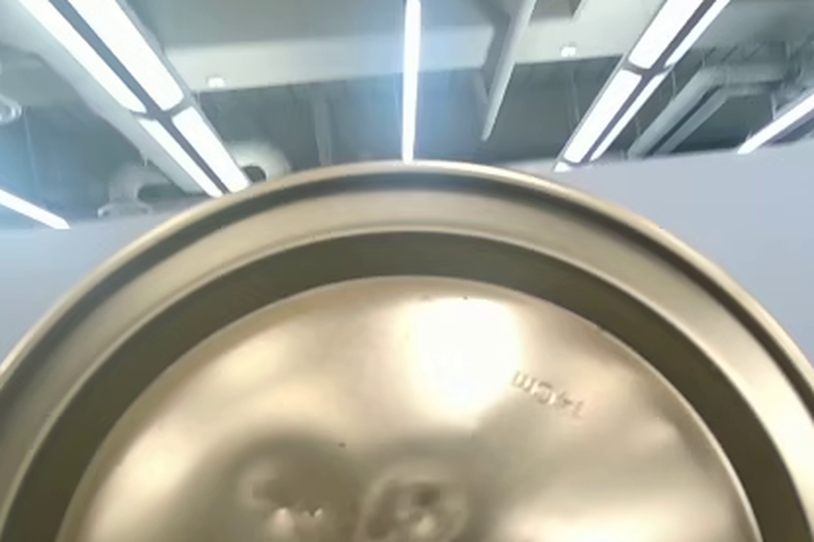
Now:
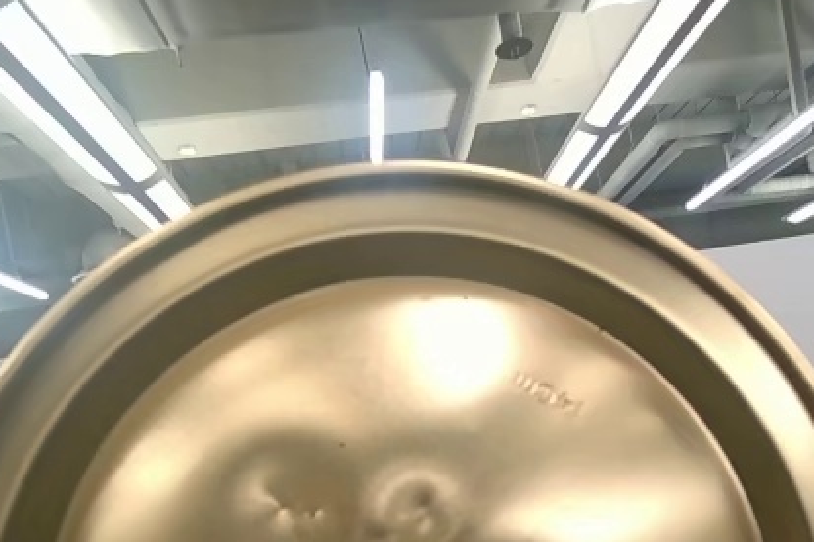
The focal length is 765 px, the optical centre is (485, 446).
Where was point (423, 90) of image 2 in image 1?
[461, 25]
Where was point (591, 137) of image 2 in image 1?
[635, 78]
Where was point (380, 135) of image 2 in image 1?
[414, 72]
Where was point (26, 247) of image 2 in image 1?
[51, 176]
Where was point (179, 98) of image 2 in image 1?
[208, 24]
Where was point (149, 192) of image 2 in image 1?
[177, 120]
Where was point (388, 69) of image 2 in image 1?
out of view
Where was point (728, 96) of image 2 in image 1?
[779, 42]
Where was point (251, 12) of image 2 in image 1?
out of view
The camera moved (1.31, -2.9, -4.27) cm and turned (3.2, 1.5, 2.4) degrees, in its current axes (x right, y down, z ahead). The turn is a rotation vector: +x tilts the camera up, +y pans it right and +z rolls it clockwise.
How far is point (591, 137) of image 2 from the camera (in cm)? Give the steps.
Same point in image 1: (635, 78)
Lens distortion: small
Corrected for the turn = (635, 78) rotated by (-3.2, -1.5, -2.4) degrees = (597, 125)
Parallax in y = 125 - 137 = -12 px
Pixels from centre = 125 - 446 = -321 px
Depth = (focal length × move down - pixels from centre × move ahead) / parallax = (765 × (-2.9) - (-321) × (-4.27)) / (-12) = (-2218.5 - 1370.67) / (-12) = -3589.17 / (-12) = 299.1 cm
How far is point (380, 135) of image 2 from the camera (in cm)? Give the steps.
Same point in image 1: (414, 72)
Lens distortion: small
Corrected for the turn = (414, 72) rotated by (-3.2, -1.5, -2.4) degrees = (381, 126)
Parallax in y = 126 - 135 = -9 px, too small to triangulate
Estimated depth ≈ 327.8 cm
